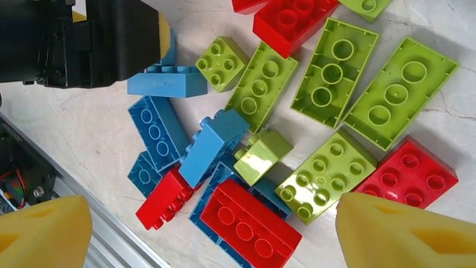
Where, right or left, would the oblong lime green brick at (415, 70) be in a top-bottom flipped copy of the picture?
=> right
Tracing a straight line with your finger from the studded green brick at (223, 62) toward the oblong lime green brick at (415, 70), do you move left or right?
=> right
